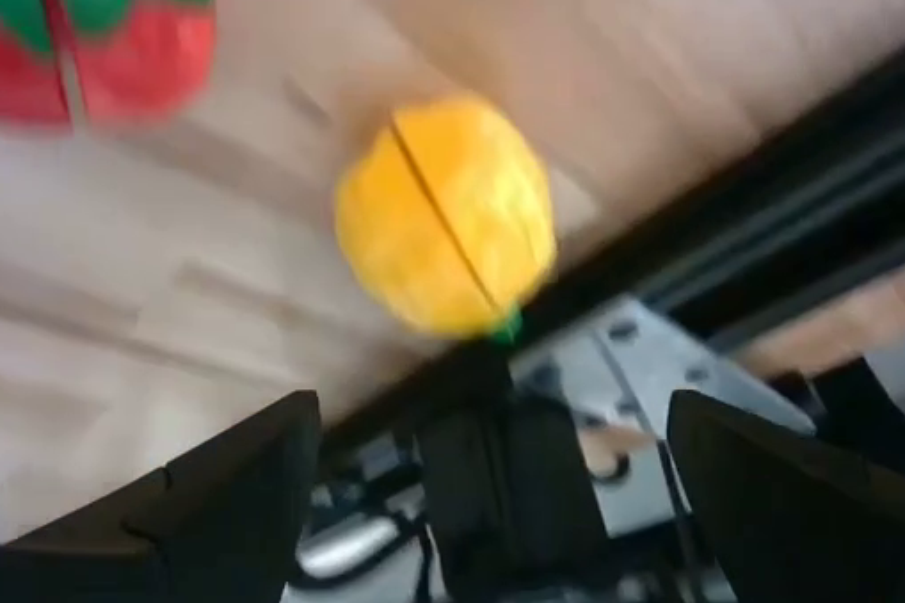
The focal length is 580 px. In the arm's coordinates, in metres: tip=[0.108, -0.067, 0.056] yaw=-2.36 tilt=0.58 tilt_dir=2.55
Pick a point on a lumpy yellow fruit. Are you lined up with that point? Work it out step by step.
Lumpy yellow fruit: pixel (445, 219)
Spot straight below the gripper: (489, 308)
Offset right in the picture ~ -0.008 m
Offset up in the picture ~ 0.022 m
Picture right, in the arm's axes = (cos(yaw), sin(yaw)) = (cos(-2.36), sin(-2.36)) = (-0.710, -0.704)
Picture up, in the arm's axes = (-sin(yaw), cos(yaw)) = (0.704, -0.710)
Move = offset right * picture right + offset up * picture up = -0.008 * (-0.710, -0.704) + 0.022 * (0.704, -0.710) = (0.021, -0.010) m
Goal = tip + move = (0.108, -0.067) + (0.021, -0.010) = (0.129, -0.077) m
Length of the move = sqrt(0.021**2 + (-0.010)**2) = 0.023 m
Lined up (within 0.02 m)? 0.023 >= 0.02, so no
